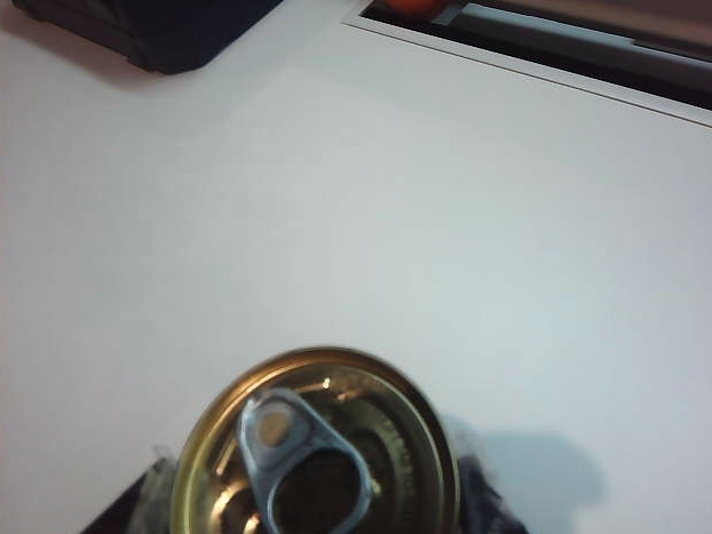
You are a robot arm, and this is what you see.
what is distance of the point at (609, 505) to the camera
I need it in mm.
239 mm
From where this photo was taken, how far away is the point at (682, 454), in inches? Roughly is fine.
10 in
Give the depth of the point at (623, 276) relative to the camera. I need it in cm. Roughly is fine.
30 cm
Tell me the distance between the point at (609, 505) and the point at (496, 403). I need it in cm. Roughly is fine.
7 cm
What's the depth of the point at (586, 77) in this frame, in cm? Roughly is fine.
39 cm
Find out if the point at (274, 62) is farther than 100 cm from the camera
Nope
